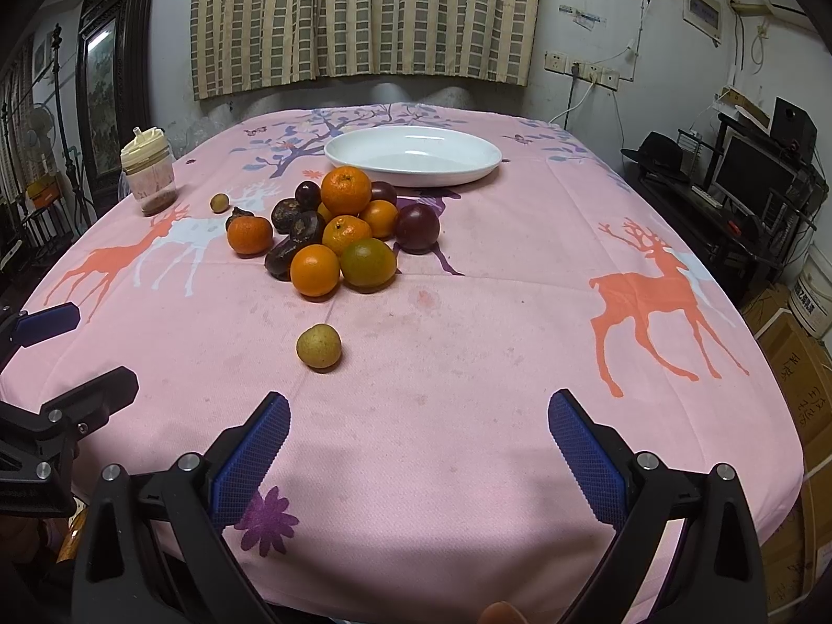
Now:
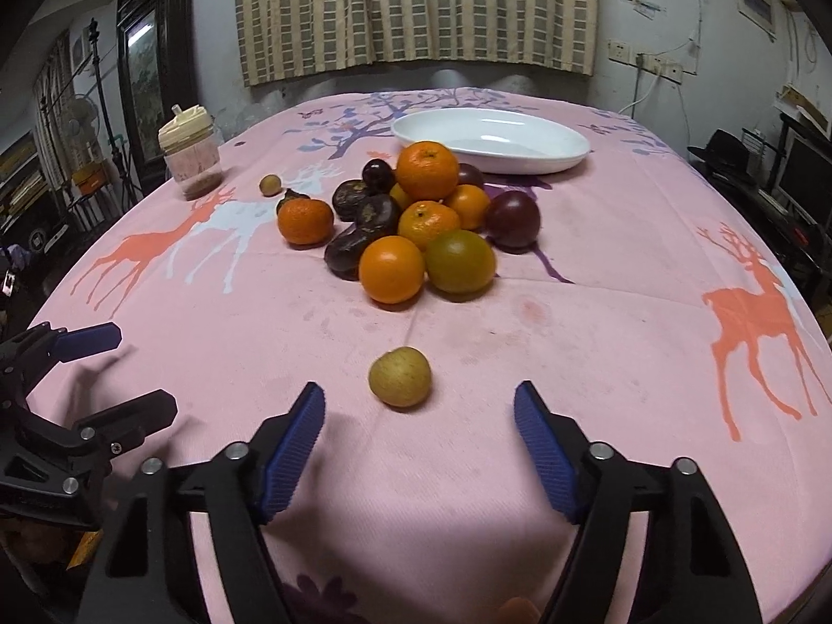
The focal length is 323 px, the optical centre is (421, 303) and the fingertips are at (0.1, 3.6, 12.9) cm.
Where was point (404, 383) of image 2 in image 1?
[320, 348]
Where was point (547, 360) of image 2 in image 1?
[433, 334]
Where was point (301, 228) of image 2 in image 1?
[247, 241]
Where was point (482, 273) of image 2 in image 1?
[384, 271]
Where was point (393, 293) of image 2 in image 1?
[315, 288]
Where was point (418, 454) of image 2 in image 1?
[331, 399]
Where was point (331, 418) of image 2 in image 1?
[271, 381]
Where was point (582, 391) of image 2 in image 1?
[461, 356]
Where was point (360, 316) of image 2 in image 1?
[292, 307]
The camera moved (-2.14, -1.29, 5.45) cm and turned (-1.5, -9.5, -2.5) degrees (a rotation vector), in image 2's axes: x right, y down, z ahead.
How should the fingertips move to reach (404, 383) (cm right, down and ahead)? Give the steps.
Same point in image 1: (320, 348)
Lens distortion: small
Corrected for the turn = (320, 348) rotated by (1.5, 9.5, 2.5) degrees = (375, 335)
Parallax in y = 335 - 383 = -48 px
Pixels from centre = 335 - 303 = 32 px
Depth = (focal length × move down - pixels from centre × move ahead) / parallax = (323 × (-1.29) - 32 × 5.45) / (-48) = (-416.67 - 174.4) / (-48) = -591.07 / (-48) = 12.3 cm
Right of the camera = (x - centre x) × depth / focal length = (404 - 421) × 12.3 / 323 = -0.6 cm
Down from the camera = (y - centre y) × depth / focal length = (383 - 303) × 12.3 / 323 = 3.0 cm
Offset = (right, down, depth) - fingertips = (-0.6, 3.0, 12.3) - (0.1, 3.6, 12.9) = (-0.7, -0.6, -0.6) cm
Between the fingers? yes
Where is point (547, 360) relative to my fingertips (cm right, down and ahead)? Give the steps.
Same point in image 1: (433, 334)
Lens distortion: too large to triangulate
Estimated depth ≈ 15.0 cm
Right of the camera ≈ 6.3 cm
Down from the camera ≈ 2.8 cm
Offset = (right, down, depth) - fingertips = (6.3, 2.8, 15.0) - (0.1, 3.6, 12.9) = (6.2, -0.8, 2.1) cm
Between the fingers? no
